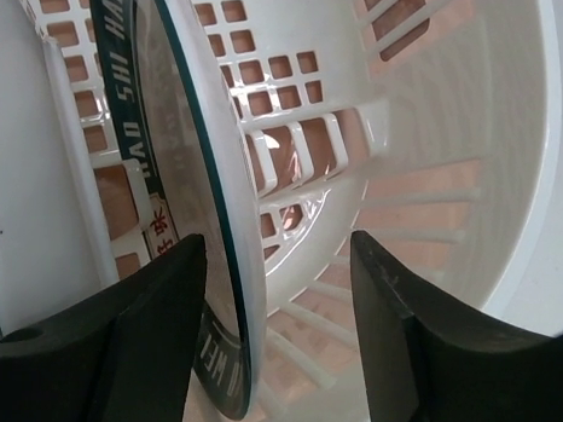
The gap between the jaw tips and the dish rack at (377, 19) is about 208 millimetres.
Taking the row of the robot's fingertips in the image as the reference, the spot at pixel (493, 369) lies below it.
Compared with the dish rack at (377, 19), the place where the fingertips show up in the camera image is lower.
